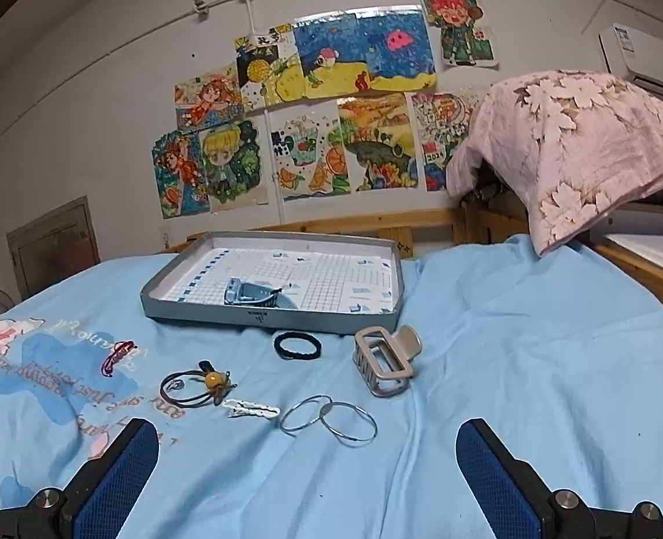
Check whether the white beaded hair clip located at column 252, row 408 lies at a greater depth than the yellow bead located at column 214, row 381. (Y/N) N
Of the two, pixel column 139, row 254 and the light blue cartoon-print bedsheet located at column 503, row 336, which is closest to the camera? The light blue cartoon-print bedsheet located at column 503, row 336
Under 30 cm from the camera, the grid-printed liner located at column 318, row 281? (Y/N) N
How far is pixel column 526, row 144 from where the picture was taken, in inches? Approx. 21.4 in
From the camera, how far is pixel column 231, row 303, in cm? Approx. 43.1 cm
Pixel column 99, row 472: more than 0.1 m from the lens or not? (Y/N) N
